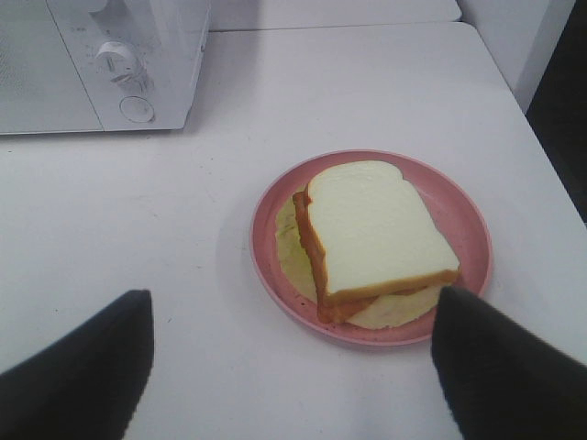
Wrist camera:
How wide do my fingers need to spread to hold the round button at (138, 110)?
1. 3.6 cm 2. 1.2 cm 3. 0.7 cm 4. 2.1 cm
1. 3.6 cm
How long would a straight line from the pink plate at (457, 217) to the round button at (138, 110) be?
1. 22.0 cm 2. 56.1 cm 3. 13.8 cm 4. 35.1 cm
4. 35.1 cm
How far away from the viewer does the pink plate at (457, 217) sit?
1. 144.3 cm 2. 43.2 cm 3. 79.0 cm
2. 43.2 cm
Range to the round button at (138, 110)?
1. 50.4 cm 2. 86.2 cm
1. 50.4 cm
